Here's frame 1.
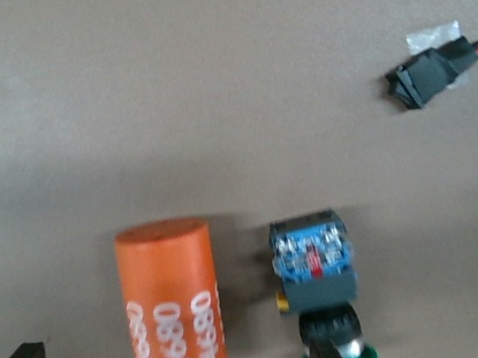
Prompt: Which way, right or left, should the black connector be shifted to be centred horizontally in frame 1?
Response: left

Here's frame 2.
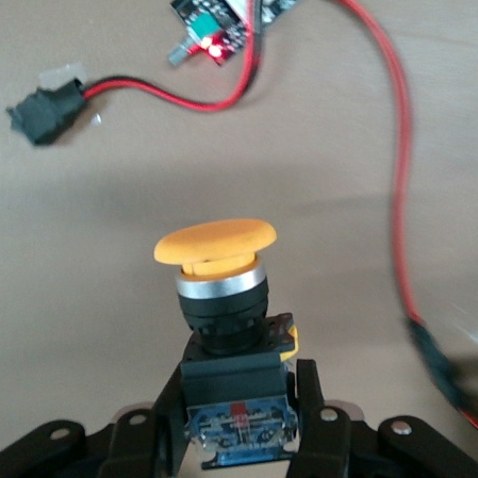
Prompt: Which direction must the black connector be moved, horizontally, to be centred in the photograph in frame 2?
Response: right

